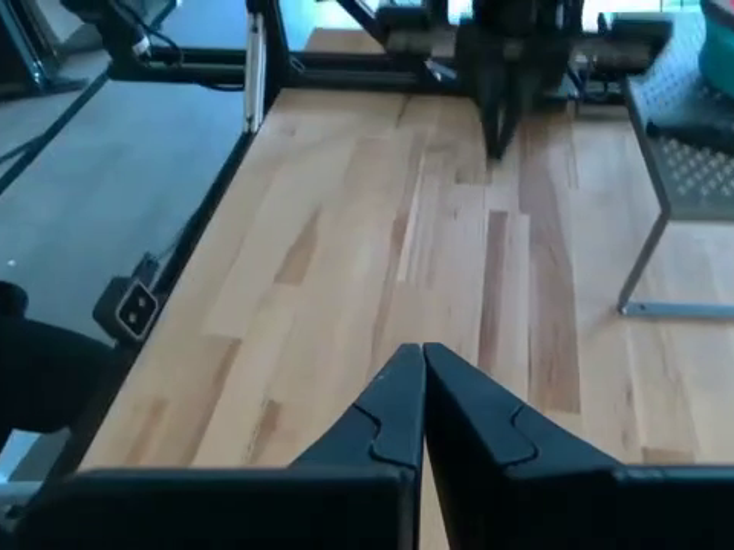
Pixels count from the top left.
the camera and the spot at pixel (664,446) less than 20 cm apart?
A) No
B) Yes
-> A)
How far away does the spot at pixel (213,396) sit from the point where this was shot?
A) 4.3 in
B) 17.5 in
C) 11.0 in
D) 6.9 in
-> B)
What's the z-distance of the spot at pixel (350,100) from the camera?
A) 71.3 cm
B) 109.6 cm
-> A)
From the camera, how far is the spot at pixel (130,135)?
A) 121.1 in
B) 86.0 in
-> B)
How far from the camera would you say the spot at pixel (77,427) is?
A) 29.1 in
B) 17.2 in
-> B)
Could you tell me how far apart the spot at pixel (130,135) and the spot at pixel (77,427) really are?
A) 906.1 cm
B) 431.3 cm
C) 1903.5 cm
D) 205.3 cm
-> D)
